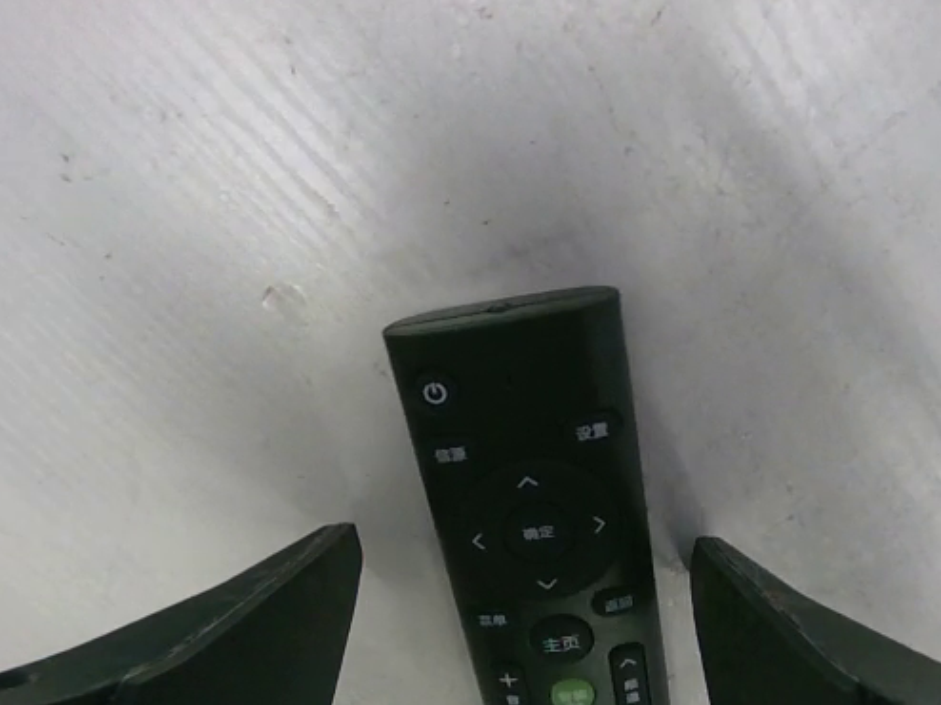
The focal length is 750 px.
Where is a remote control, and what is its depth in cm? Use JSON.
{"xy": [517, 397], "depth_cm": 12.3}
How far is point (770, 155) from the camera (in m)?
0.117
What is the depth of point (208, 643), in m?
0.087
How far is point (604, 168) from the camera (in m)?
0.120
